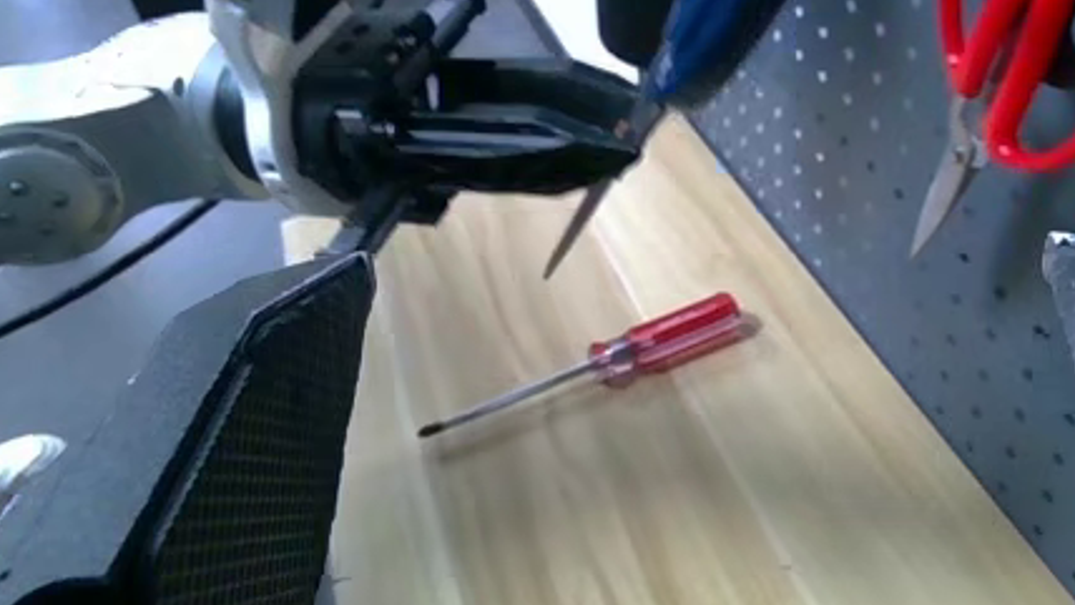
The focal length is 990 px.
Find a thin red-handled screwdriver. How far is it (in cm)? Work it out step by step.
Pixel: (599, 357)
Edge pixels: (418, 436), (744, 312)
Size in pixels = √((744 - 418)² + (436 - 312)²) = 349 px
True size ≈ 18.1 cm
Distance from the camera = focal length × true size / size in pixels = 990 × 18.1 / 349 = 51.3 cm
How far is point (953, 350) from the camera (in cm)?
44.4
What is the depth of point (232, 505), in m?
0.068
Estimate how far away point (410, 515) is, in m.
0.447
